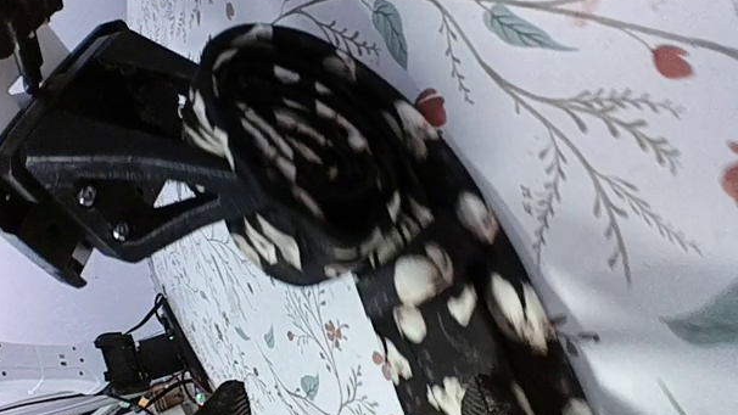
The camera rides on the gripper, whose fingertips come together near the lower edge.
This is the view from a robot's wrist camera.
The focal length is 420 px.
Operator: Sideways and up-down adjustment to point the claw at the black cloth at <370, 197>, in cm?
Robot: Shift it 0.4 cm right and 4.0 cm up.
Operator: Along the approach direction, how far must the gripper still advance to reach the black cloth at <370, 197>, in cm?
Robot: The black cloth at <370, 197> is 2.9 cm ahead.
